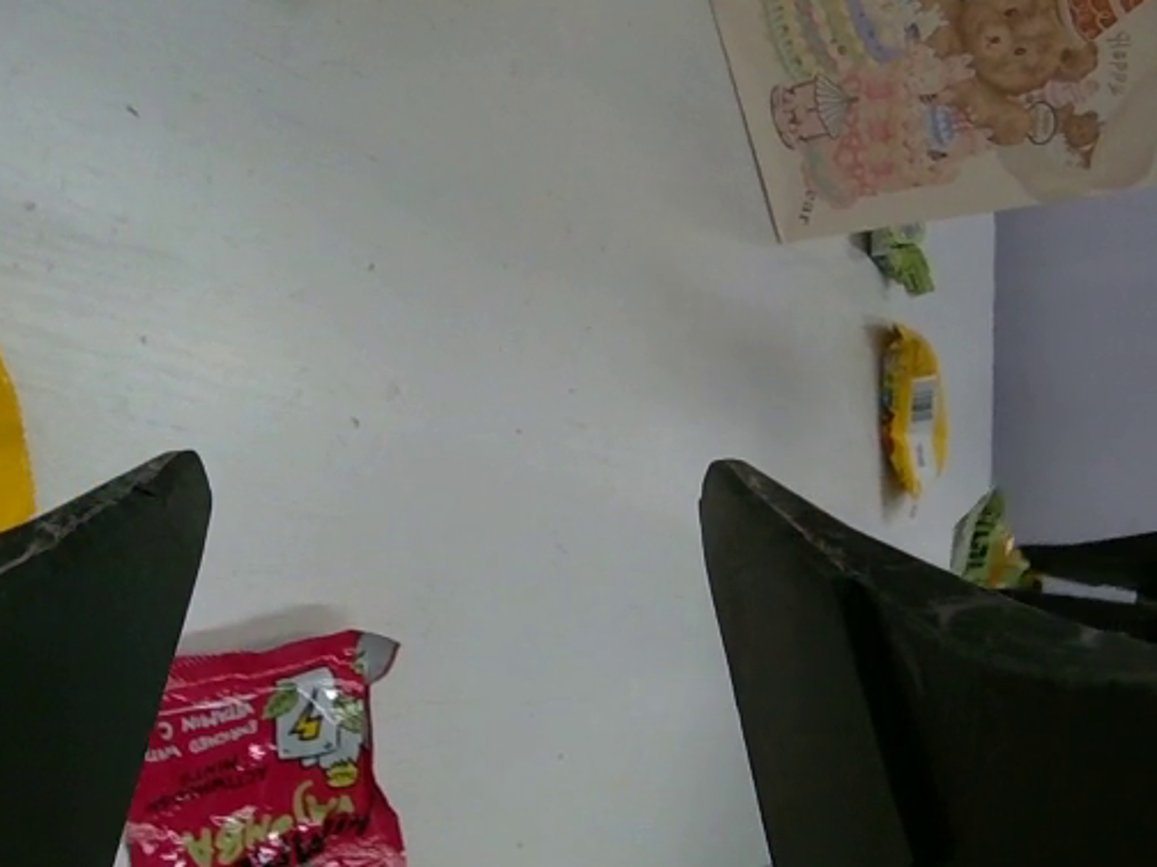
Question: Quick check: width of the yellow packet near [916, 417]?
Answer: Close to 4.3 centimeters.

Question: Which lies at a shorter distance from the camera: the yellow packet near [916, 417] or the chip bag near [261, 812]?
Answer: The chip bag sits closer.

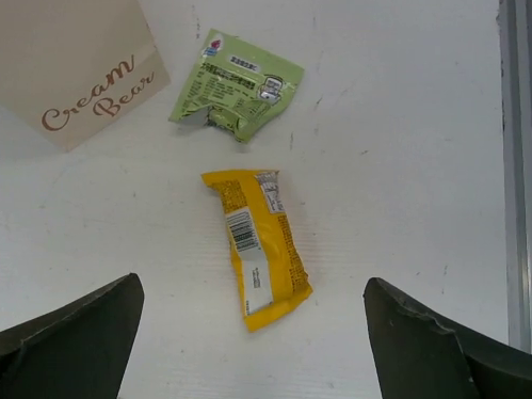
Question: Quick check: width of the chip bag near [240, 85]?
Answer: Close to 8.4 centimeters.

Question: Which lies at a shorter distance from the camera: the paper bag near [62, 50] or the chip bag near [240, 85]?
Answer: The paper bag sits closer.

